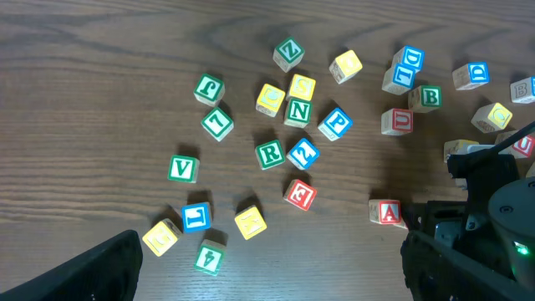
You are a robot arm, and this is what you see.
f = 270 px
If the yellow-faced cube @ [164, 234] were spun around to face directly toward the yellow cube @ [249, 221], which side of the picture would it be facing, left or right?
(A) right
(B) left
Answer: (A)
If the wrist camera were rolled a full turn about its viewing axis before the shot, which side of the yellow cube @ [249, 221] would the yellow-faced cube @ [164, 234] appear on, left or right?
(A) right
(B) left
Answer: (B)
